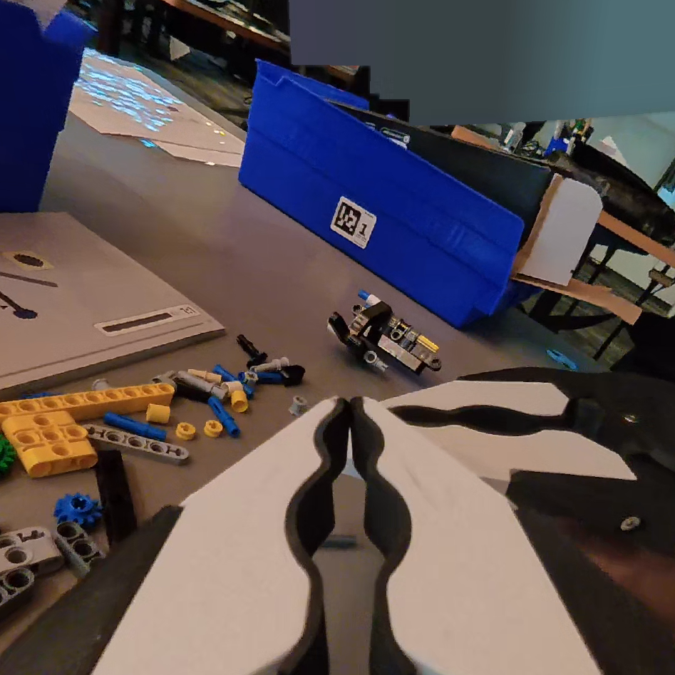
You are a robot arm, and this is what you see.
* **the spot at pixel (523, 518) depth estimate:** 3.4 inches
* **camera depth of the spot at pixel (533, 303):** 105.3 inches
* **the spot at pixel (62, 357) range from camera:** 9.7 inches
